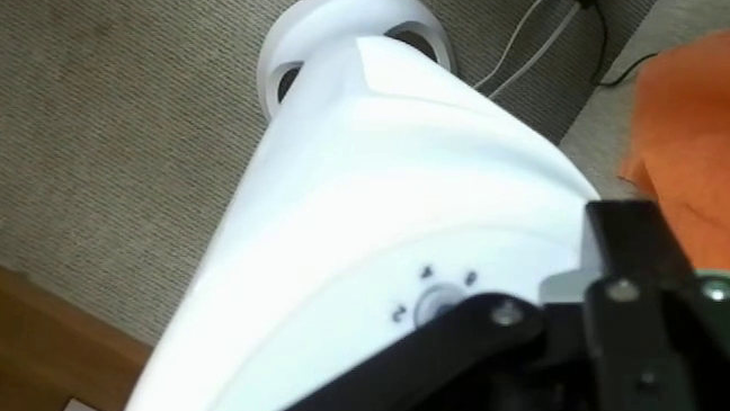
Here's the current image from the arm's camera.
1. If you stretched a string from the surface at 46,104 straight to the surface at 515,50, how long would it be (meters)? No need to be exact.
I'd say 0.61 m.
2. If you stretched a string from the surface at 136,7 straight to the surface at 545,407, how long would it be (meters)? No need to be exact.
I'd say 1.05 m.
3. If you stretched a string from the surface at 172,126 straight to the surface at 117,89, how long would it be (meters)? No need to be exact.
I'd say 0.08 m.
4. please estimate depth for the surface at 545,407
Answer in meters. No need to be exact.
0.12 m.
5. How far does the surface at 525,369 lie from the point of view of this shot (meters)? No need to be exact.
About 0.12 m.
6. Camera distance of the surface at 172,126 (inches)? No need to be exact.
About 44 in.
